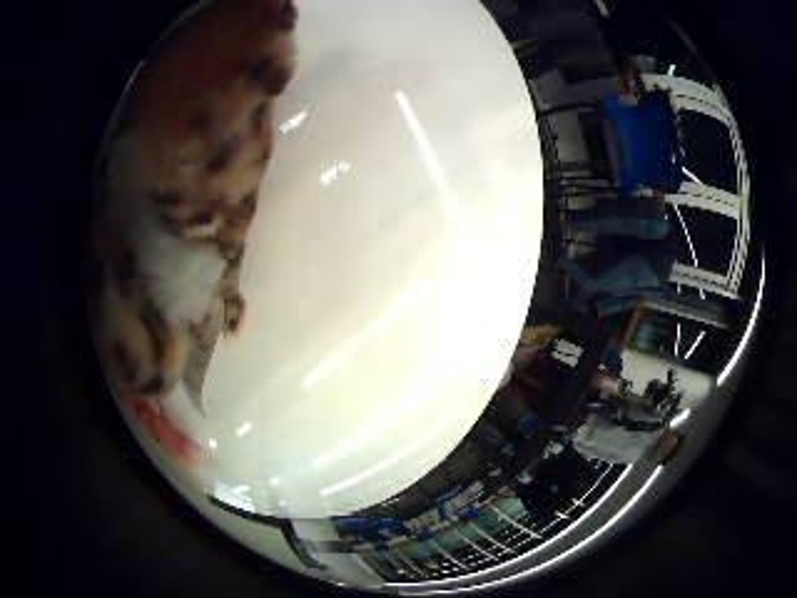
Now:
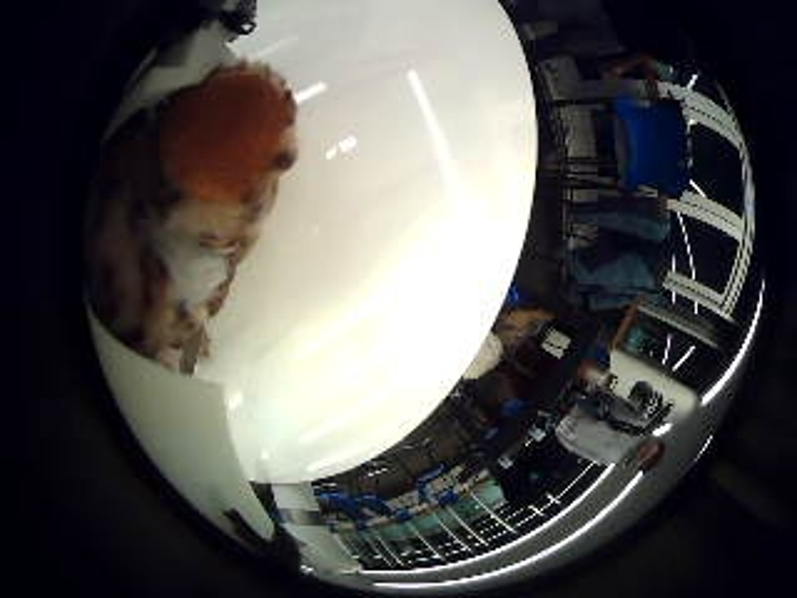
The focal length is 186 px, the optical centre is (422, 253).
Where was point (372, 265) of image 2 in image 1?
[376, 358]
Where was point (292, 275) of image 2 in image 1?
[291, 378]
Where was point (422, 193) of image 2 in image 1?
[426, 271]
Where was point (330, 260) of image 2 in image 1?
[328, 362]
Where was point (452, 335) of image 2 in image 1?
[466, 395]
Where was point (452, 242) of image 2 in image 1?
[462, 315]
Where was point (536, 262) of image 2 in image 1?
[539, 274]
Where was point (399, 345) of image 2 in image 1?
[413, 416]
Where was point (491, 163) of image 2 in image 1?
[501, 215]
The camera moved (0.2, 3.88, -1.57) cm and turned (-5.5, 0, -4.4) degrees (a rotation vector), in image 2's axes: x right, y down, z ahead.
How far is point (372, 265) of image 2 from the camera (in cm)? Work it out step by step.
Same point in image 1: (376, 358)
Lens distortion: too large to triangulate
Depth by eye ≈ 11.2 cm
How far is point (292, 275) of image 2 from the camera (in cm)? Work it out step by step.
Same point in image 1: (291, 378)
Lens distortion: too large to triangulate
Depth by eye ≈ 9.1 cm
